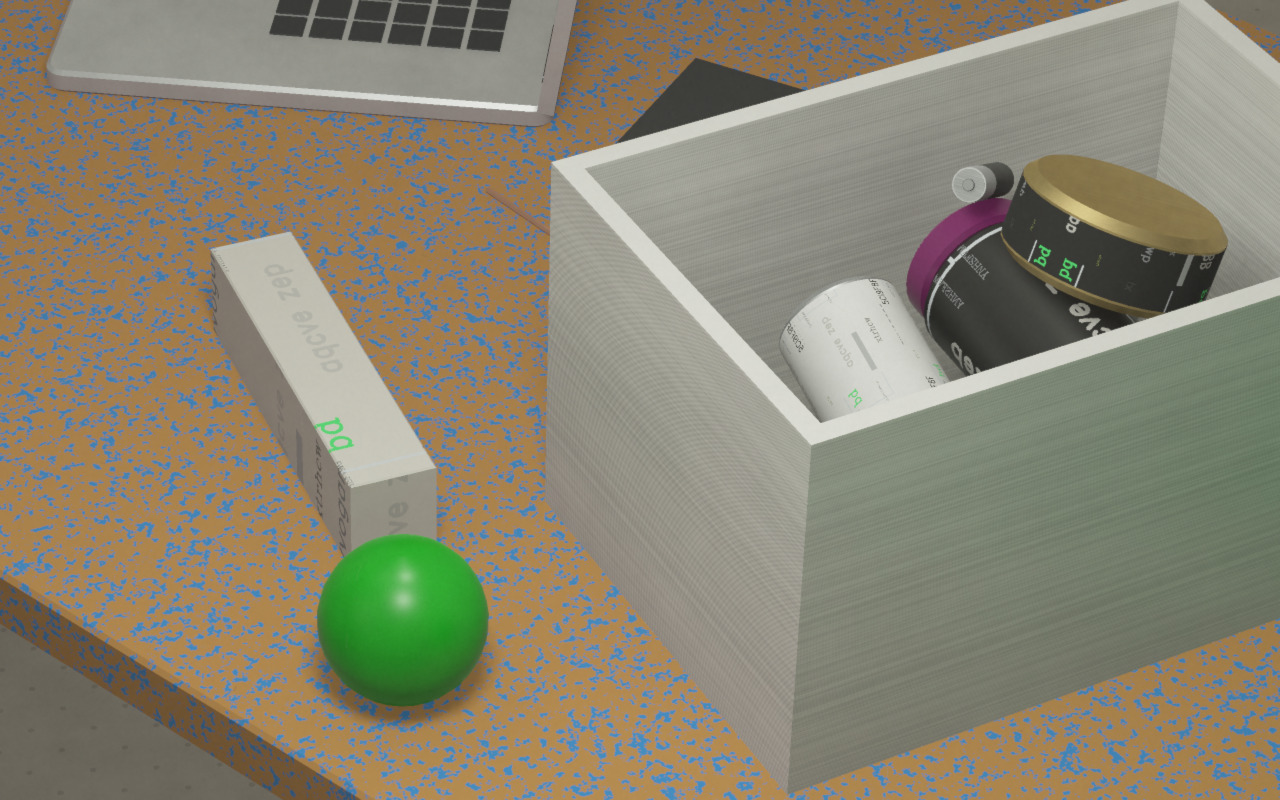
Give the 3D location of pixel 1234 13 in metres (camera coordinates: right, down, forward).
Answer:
(0.458, -0.298, 3.161)

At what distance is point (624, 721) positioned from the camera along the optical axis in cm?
160.0

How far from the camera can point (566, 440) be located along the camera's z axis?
65.68 inches

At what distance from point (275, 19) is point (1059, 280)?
53.1 cm

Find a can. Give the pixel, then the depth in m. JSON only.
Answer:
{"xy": [1113, 236], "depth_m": 1.574}

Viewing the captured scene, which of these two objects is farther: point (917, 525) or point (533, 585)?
point (533, 585)

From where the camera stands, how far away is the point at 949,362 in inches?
69.59

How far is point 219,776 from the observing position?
2.446 metres

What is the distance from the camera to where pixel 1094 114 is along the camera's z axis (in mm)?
1726

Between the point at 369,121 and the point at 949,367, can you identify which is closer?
the point at 949,367

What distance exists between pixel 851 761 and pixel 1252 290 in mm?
236

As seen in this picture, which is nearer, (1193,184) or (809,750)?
(809,750)

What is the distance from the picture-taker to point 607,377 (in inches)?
63.50

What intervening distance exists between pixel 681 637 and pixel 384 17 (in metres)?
0.474

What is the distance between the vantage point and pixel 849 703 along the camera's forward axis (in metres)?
1.557

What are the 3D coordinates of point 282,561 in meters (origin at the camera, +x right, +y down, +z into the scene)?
(-0.146, 0.066, 1.671)

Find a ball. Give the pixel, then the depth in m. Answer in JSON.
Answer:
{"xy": [402, 620], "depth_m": 1.560}

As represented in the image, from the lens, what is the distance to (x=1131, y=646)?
1623 mm

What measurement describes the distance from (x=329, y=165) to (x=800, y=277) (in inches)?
11.76
